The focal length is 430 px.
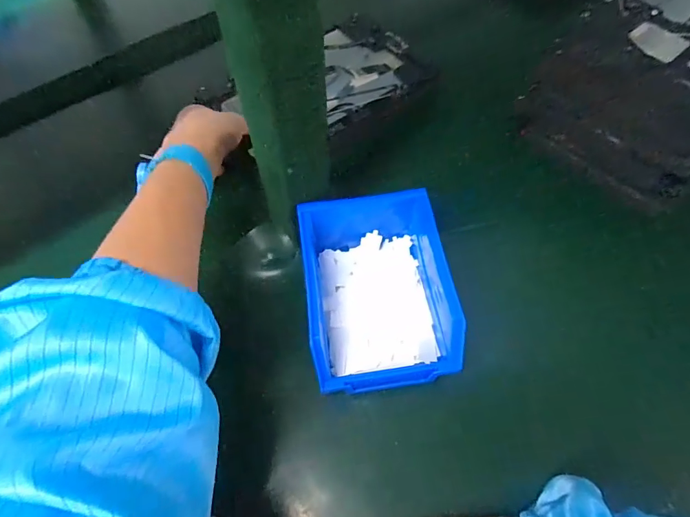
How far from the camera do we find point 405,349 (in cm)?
34.6

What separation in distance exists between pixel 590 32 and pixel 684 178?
0.153 meters

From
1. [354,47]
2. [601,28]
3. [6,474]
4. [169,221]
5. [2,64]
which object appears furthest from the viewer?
[2,64]

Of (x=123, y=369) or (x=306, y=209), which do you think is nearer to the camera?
(x=123, y=369)

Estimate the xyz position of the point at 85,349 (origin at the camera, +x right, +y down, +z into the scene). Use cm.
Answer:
(-10.8, 3.8, 18.0)

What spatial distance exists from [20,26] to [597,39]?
1220 mm

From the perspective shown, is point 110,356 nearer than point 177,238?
Yes

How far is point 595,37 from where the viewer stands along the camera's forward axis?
15.30 inches

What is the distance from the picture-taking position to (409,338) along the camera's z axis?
350 millimetres

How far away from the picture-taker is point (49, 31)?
1.061 meters

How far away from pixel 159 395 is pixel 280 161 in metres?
0.267

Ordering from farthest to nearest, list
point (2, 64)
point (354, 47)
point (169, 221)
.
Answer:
point (2, 64)
point (354, 47)
point (169, 221)

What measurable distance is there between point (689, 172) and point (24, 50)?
131.2 cm

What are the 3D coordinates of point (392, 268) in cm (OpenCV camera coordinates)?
(4.2, 0.9, 37.7)

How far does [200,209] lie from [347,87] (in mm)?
273

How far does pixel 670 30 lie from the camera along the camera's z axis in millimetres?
366

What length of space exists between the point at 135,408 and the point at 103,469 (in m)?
0.028

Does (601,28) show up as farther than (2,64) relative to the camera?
No

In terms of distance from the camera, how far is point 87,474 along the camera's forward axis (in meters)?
0.155

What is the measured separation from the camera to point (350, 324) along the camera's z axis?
1.171 ft

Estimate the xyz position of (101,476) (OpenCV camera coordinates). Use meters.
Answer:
(-0.089, 0.080, 0.158)

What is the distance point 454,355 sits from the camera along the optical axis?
12.34 inches

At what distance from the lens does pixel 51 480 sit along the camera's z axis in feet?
0.471
